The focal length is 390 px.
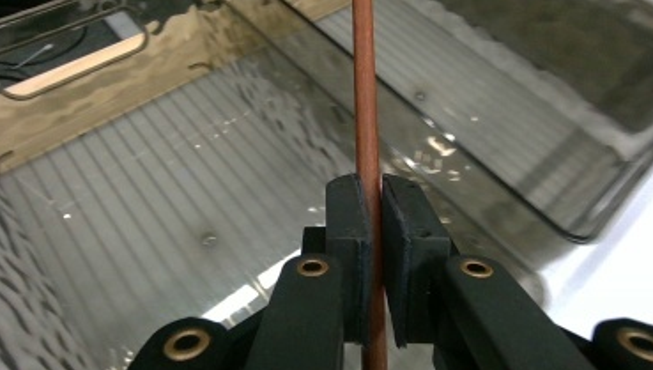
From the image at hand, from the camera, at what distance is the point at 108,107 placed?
10.01 inches

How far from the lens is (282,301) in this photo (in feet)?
0.20

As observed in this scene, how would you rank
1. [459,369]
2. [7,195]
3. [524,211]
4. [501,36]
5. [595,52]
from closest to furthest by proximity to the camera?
[459,369] < [524,211] < [7,195] < [595,52] < [501,36]

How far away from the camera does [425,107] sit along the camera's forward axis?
0.904 feet

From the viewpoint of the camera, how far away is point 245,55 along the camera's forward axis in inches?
9.07

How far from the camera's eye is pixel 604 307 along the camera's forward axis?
209mm

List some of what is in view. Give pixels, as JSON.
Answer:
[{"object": "brown chopstick", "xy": [365, 103]}]

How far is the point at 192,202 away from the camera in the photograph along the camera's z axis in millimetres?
228

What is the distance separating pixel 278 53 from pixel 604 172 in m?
0.23

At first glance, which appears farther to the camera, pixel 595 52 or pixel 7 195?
pixel 595 52

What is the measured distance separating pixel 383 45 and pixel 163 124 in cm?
17.8

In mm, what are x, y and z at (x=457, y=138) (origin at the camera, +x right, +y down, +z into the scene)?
(91, -32, 263)

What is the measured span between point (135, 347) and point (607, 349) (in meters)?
0.20

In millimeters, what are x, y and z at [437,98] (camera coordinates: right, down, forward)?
(82, -64, 281)

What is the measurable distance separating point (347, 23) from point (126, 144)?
0.20m

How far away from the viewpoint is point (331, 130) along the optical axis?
196 mm

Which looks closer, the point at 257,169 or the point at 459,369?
the point at 459,369

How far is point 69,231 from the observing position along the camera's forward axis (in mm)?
217
